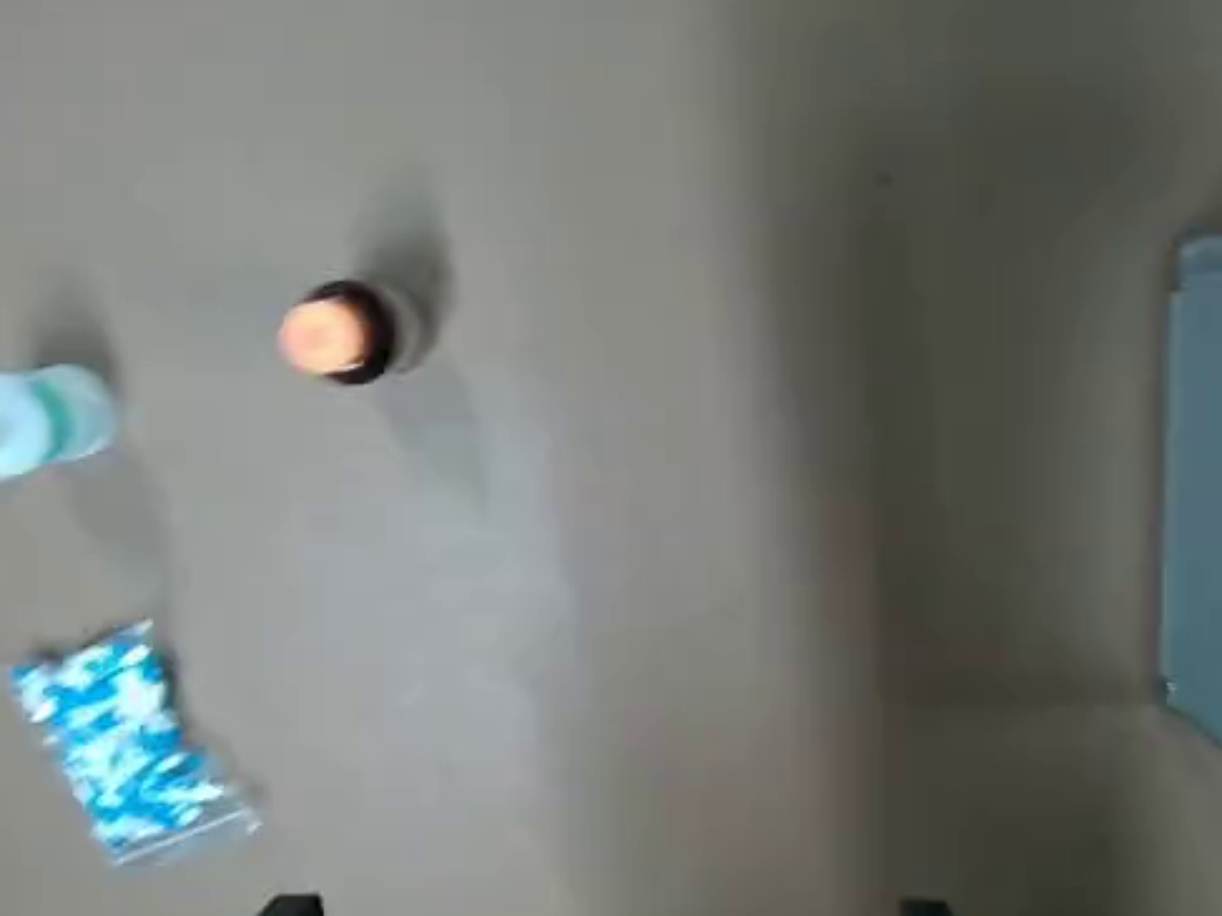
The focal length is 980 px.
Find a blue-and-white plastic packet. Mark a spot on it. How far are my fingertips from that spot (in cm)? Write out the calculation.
Where the fingertips would meet: pixel (617, 914), depth ≈ 15.6 cm
Blue-and-white plastic packet: pixel (154, 796), depth ≈ 55.0 cm
Ahead = object depth − fingertip depth = 55.0 − 15.6 = 39.4 cm
Right of the fingertips ≈ -28.5 cm
Down from the fingertips ≈ 6.2 cm
Distance = √(ahead² + right² + down²) = √(39.4² + (-28.5)² + 6.2²) = 49.0 cm
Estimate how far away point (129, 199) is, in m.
0.47
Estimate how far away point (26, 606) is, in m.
0.53
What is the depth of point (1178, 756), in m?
0.56
